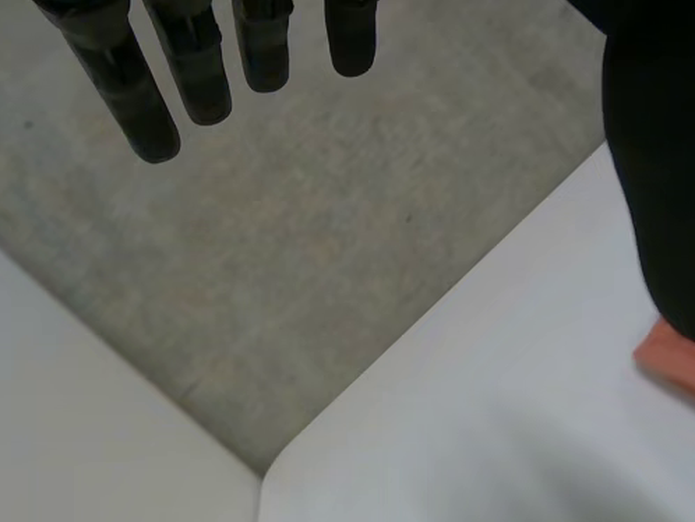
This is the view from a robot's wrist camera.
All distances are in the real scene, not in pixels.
Q: For the log: distance between the point at <289, 511> and the point at <310, 401>?
A: 6.7 in
Q: How far is the point at <334, 424> from the point at <458, 191>?
A: 12.4 in
Q: I'm wondering how far the point at <491, 358> is from the point at <246, 433>.
A: 14.2 in
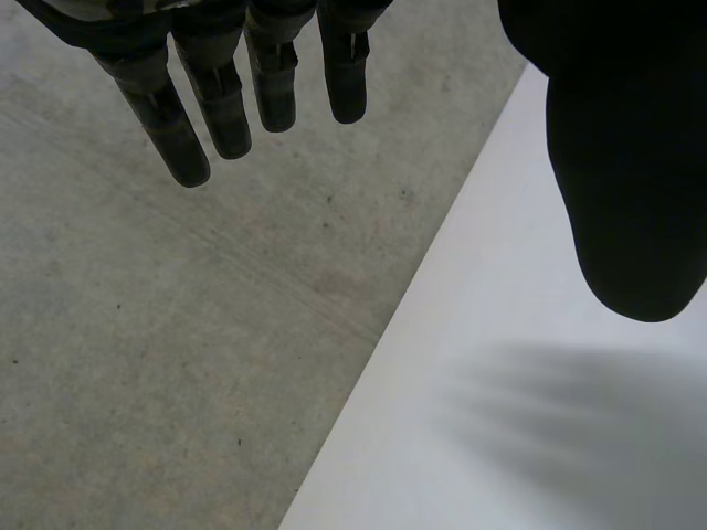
Q: For the log: distance between the point at <2, 156> and the grey wall near <134, 332>?
A: 10.4 in
Q: How far is the point at <90, 218> from the point at <518, 506>?
A: 21.8 in
Q: I'm wondering how far the point at <407, 220> is from the point at <422, 375>.
A: 11.6 in
